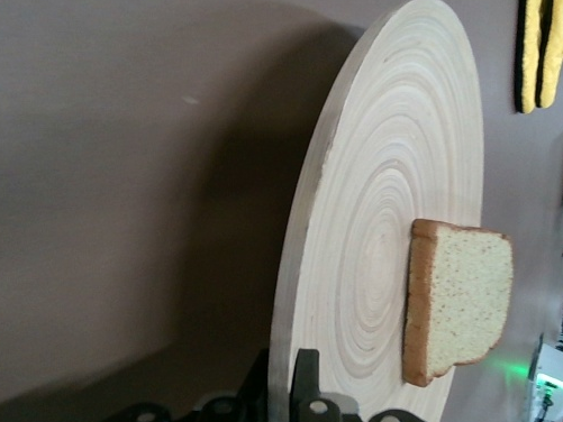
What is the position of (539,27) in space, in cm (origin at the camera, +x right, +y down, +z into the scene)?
(33.4, -23.8, 53.6)

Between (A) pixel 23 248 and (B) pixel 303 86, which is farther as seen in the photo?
(B) pixel 303 86

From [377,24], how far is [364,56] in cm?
2.4

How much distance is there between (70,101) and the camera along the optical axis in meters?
0.129

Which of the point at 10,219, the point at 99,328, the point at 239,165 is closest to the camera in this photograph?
the point at 10,219

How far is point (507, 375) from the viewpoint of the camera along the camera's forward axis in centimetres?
80.2

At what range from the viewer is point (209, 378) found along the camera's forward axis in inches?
7.39

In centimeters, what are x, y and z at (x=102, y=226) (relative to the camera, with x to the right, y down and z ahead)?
(-5.6, 0.5, 14.2)

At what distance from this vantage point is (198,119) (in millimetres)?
165

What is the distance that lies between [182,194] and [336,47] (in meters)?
0.123

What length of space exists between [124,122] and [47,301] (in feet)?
0.193

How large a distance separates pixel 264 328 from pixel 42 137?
0.431 ft

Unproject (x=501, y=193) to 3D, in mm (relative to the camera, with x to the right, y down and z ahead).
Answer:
(296, -24, 564)

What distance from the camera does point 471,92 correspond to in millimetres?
279

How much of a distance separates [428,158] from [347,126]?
0.354 ft

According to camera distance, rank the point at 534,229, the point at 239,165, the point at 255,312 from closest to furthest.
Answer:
the point at 239,165, the point at 255,312, the point at 534,229

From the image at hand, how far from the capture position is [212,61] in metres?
0.167

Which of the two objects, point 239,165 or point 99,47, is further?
point 239,165

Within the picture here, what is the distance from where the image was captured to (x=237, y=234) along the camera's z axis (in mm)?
190

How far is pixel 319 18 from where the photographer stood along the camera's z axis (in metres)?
0.213

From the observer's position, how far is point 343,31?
231 millimetres

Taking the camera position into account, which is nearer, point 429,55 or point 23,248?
point 23,248

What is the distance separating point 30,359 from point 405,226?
8.29 inches
